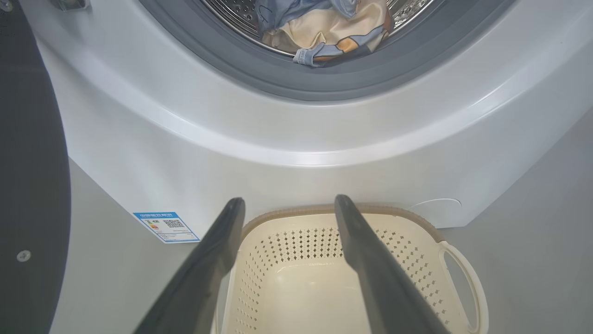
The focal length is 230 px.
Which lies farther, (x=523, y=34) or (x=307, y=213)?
(x=307, y=213)

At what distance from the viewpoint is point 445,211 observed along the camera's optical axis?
1.226 feet

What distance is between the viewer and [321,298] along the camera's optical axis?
1.218 ft

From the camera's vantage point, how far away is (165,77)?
19.7 centimetres

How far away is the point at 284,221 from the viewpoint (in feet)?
1.09

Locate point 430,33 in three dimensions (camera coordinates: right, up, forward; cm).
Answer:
(12.1, 11.4, 19.4)

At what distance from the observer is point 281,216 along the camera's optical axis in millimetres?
327

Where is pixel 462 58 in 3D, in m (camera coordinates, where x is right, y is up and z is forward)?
(0.152, 0.093, 0.197)

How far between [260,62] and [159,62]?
8.5cm

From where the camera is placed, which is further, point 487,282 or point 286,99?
point 487,282

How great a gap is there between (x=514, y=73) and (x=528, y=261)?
0.39 meters

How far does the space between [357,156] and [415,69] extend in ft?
0.35

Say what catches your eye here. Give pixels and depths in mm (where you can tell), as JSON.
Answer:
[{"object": "blue label sticker", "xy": [166, 226], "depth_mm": 356}, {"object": "washing machine door", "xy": [28, 176]}]

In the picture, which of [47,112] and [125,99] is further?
[125,99]

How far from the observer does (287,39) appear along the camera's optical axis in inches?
9.90

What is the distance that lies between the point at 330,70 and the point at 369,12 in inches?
3.43

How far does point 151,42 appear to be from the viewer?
175 mm

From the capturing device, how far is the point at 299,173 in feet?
0.91
